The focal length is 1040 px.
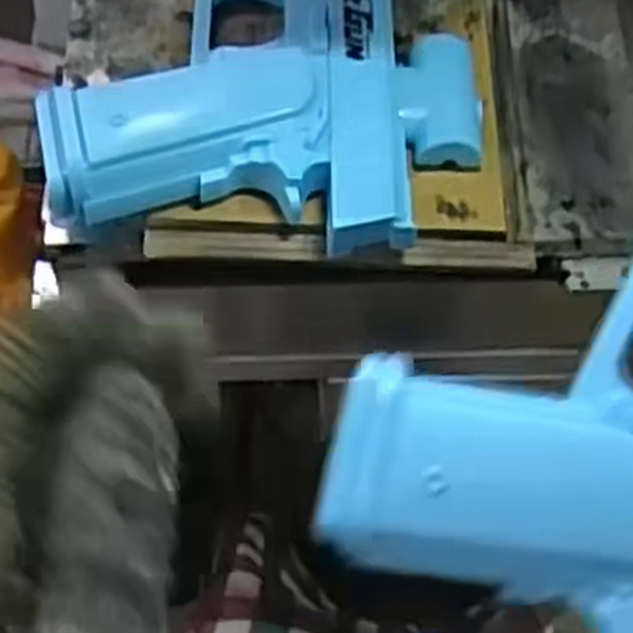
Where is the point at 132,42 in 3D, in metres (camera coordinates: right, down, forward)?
(-0.063, -0.095, 0.357)

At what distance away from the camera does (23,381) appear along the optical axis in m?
0.212

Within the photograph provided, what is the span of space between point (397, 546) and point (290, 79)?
151mm

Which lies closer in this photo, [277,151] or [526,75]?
[277,151]

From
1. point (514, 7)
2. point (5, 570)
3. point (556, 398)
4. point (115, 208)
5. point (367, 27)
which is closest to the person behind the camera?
point (5, 570)

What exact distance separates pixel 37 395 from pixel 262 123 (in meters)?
0.121

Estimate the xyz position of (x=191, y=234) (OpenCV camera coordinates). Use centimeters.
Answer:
(-3.7, -2.4, 30.7)

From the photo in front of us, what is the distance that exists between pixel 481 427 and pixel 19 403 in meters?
0.096

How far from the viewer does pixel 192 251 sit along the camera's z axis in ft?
0.998

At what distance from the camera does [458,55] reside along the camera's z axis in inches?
12.92

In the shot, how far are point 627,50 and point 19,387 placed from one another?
0.248 meters

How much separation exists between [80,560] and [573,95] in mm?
233

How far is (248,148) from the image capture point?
0.977 feet

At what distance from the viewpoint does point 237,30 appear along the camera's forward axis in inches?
13.42

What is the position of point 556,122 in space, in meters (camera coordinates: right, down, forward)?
(0.079, -0.064, 0.344)

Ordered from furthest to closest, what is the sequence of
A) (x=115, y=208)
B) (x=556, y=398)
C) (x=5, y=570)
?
(x=115, y=208) → (x=556, y=398) → (x=5, y=570)

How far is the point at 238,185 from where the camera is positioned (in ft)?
0.985

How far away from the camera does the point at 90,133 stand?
0.953 ft

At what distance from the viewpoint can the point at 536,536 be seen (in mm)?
217

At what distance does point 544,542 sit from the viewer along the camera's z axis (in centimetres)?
21.7

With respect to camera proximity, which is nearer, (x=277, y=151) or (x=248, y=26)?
(x=277, y=151)

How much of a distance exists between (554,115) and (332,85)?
0.270 feet

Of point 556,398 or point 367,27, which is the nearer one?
point 556,398
